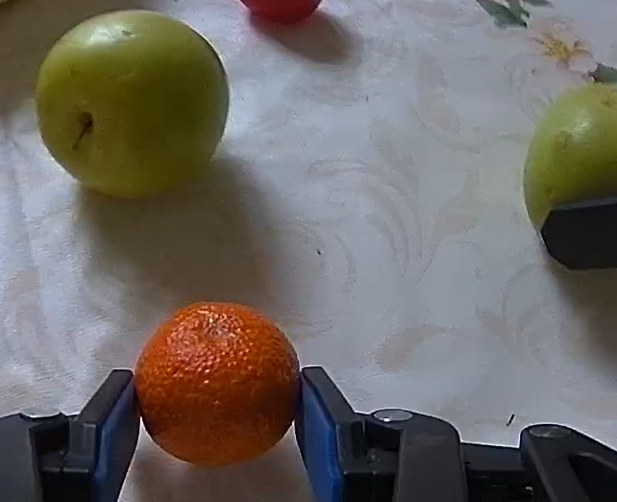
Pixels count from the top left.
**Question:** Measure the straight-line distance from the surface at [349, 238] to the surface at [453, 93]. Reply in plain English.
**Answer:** Estimated: 78 mm.

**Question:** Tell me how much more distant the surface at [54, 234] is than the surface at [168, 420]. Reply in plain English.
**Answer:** The surface at [54, 234] sits 58 mm further back.

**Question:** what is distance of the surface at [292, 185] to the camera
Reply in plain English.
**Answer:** Depth: 216 mm.

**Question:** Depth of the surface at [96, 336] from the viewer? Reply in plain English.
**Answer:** I'd estimate 179 mm.

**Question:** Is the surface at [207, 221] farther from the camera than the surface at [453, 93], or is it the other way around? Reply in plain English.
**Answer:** The surface at [453, 93], I'd say.

